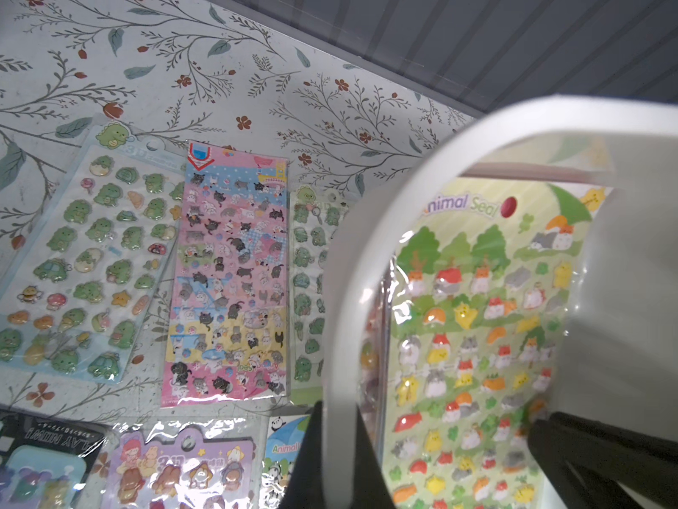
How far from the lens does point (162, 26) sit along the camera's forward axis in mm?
304

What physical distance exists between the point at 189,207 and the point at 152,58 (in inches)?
6.39

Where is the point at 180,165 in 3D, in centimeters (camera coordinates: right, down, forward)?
(-15.0, -7.9, 26.8)

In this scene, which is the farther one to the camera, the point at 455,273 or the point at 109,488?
the point at 109,488

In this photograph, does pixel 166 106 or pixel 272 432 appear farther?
pixel 166 106

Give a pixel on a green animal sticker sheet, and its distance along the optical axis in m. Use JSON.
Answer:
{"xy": [477, 335], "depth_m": 0.119}

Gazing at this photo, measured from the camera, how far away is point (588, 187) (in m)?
0.118

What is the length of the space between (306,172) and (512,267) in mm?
241

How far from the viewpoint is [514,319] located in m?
0.124

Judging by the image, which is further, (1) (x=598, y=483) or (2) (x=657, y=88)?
(2) (x=657, y=88)

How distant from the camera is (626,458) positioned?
3.80 inches

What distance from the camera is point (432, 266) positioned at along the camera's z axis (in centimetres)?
10.6

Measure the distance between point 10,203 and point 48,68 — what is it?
0.126 metres

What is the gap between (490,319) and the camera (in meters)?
0.120

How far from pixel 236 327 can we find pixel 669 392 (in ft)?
0.840

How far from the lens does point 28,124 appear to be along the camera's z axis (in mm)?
232

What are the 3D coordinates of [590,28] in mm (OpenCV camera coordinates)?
(319, -269, 368)

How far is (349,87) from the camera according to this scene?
374 millimetres
